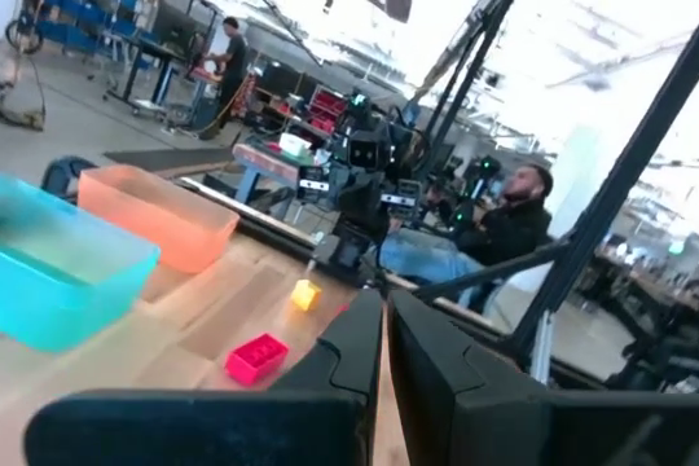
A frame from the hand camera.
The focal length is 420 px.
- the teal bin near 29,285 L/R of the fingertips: left
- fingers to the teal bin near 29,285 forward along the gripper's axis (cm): 17.9
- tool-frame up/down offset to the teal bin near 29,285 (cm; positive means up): -8.3
